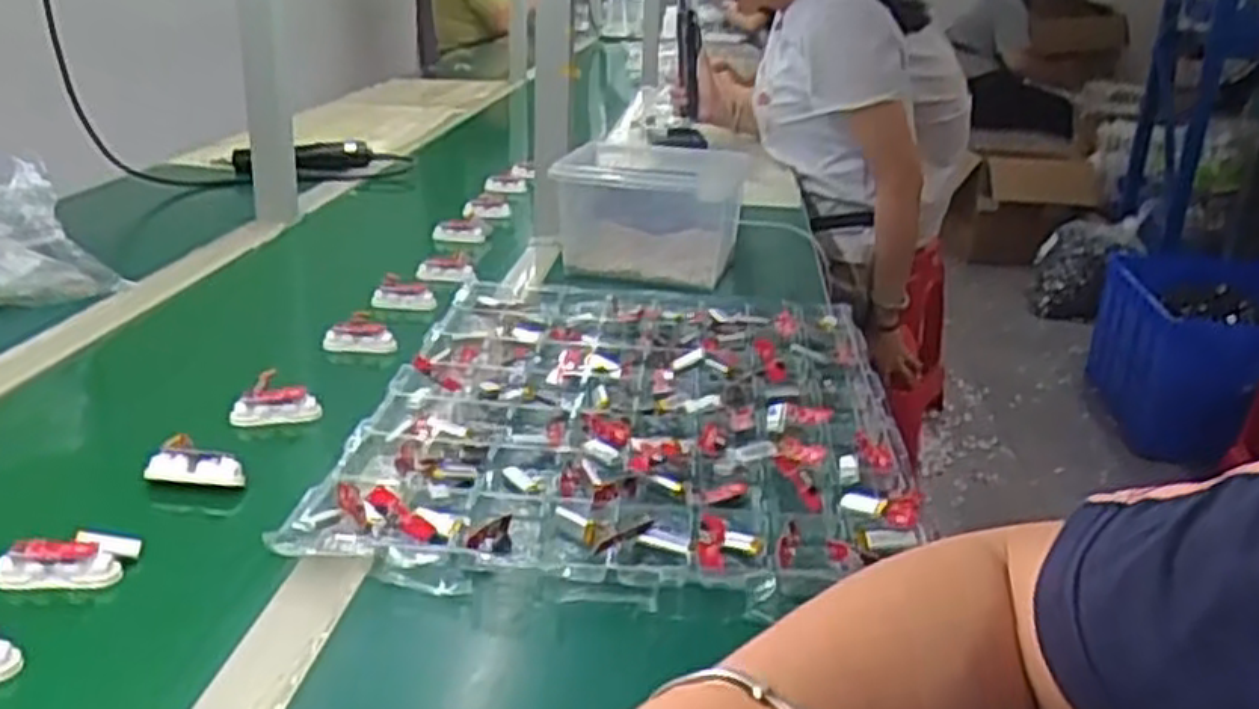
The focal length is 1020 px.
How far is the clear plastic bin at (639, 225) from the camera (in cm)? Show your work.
Opposite edges: (549, 170), (751, 170)
Actual size ≈ 23.0 cm
Size in pixels = 751 − 549 = 202 px
Distance = focal length × actual size ÷ size in pixels = 1020 × 23.0 ÷ 202 = 116.1 cm
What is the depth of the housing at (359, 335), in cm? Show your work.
Opposite edges: (322, 339), (397, 341)
Actual size ≈ 6.5 cm
Size in pixels = √((397 − 322)² + (341 − 339)²) = 75 px
Distance = focal length × actual size ÷ size in pixels = 1020 × 6.5 ÷ 75 = 88.4 cm
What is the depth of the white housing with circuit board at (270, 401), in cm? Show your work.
Opposite edges: (228, 416), (322, 408)
Actual size ≈ 7.0 cm
Size in pixels = √((322 − 228)² + (416 − 408)²) = 94 px
Distance = focal length × actual size ÷ size in pixels = 1020 × 7.0 ÷ 94 = 76.0 cm
